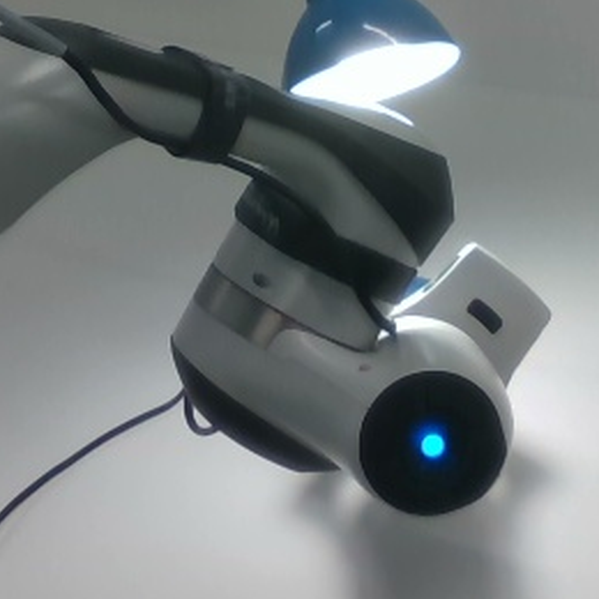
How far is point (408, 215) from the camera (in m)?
0.690
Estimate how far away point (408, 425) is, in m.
0.645
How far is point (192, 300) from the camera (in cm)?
71.4
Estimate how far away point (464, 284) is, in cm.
79.5
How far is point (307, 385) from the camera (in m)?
0.667
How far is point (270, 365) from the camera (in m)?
0.678
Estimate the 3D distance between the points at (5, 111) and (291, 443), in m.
0.232
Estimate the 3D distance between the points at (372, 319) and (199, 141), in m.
0.133
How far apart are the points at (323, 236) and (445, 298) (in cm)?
13.9
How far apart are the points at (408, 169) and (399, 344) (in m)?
0.087
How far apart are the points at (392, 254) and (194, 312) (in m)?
0.104
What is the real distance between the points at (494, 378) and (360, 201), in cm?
10.7
